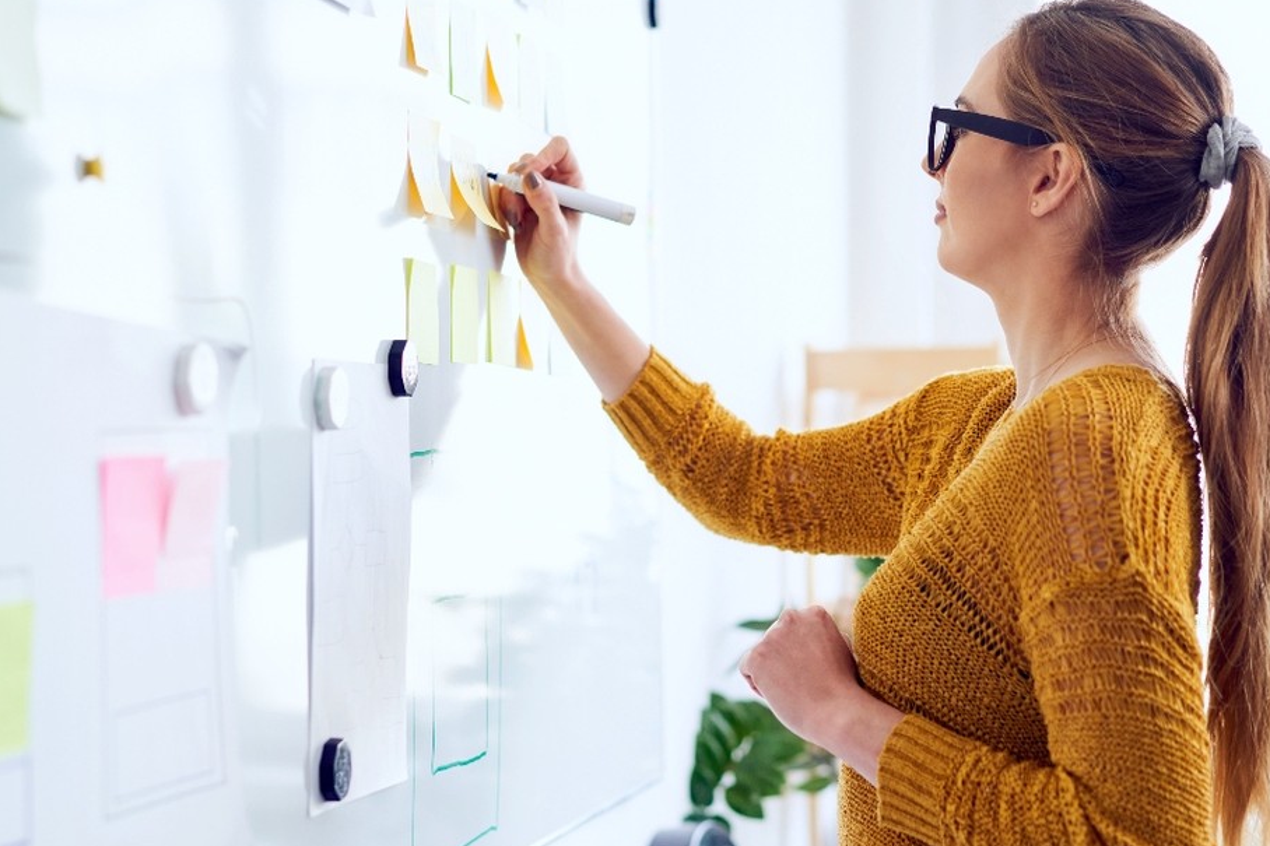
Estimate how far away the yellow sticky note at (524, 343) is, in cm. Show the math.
Edge pixels: (522, 316), (522, 369)
Real size ≈ 4.9 cm
Apparent size = 369 - 316 = 53 px
Focal length ≈ 1510 px
Depth = focal length · real size / apparent size = 1510 · 4.9 / 53 = 139.6 cm
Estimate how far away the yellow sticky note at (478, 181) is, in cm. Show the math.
Edge pixels: (456, 138), (490, 228)
Real size ≈ 8.0 cm
Apparent size = √((490 - 456)² + (228 - 138)²) = 96 px
Depth = focal length · real size / apparent size = 1510 · 8.0 / 96 = 125.8 cm
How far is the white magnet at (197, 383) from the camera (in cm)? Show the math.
Edge pixels: (194, 343), (199, 415)
Real size ≈ 4.2 cm
Apparent size = √((199 - 194)² + (415 - 343)²) = 72 px
Depth = focal length · real size / apparent size = 1510 · 4.2 / 72 = 88.1 cm
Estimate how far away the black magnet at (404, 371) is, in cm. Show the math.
Edge pixels: (401, 339), (401, 397)
Real size ≈ 4.3 cm
Apparent size = 397 - 339 = 58 px
Depth = focal length · real size / apparent size = 1510 · 4.3 / 58 = 111.9 cm
